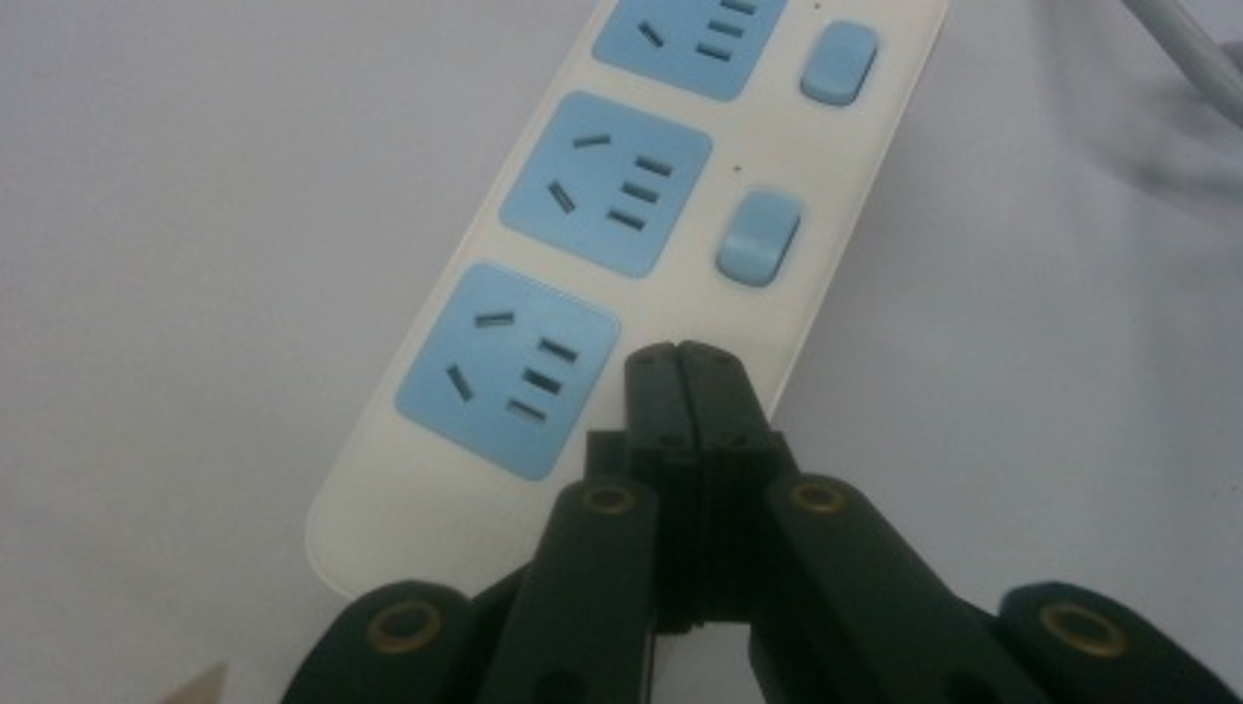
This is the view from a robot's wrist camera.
> If the blue rocker switch were turned to face away from the strip, which way would it face in the image, right or left?
right
> From the camera's perspective, is 'to the left of the blue rocker switch' a wrong description of where the strip is?
no
> If you pan a magnifier upward starting at the photo's bottom edge, which of the strip or the blue rocker switch does it pass over first?
the strip
> If you cropped rows off the top of the photo one at a time, which of the strip or the blue rocker switch would disappear first?
the blue rocker switch
